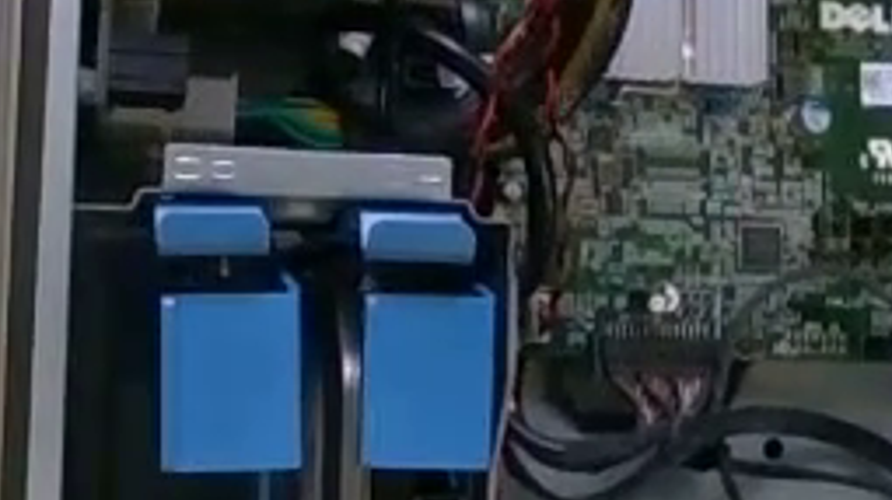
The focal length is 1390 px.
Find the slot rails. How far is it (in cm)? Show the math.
Location: (306, 176)
Opposite edges: (163, 168), (450, 183)
Apparent size = √((450 − 163)² + (183 − 168)²) = 287 px
Real size ≈ 4.3 cm
Depth = focal length × real size ÷ apparent size = 1390 × 4.3 ÷ 287 = 20.8 cm
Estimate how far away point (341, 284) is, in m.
0.214
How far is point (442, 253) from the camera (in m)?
0.206
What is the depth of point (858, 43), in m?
0.372
